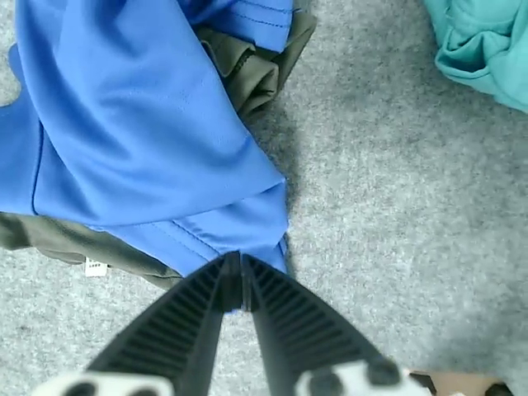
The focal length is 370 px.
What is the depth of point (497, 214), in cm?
22.5
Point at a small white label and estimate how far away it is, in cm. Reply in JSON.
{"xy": [94, 268], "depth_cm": 24.5}
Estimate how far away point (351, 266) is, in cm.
24.3
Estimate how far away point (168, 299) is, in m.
0.102
